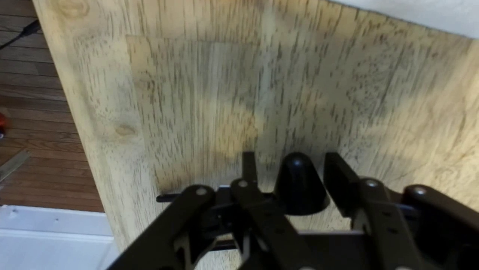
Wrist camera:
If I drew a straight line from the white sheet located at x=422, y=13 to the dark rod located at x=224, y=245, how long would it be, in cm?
About 19.9 centimeters.
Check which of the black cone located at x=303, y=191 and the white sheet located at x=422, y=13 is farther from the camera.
The black cone.
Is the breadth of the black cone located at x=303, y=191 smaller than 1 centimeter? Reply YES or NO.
NO.
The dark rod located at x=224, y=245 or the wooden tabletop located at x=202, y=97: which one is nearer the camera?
The wooden tabletop.
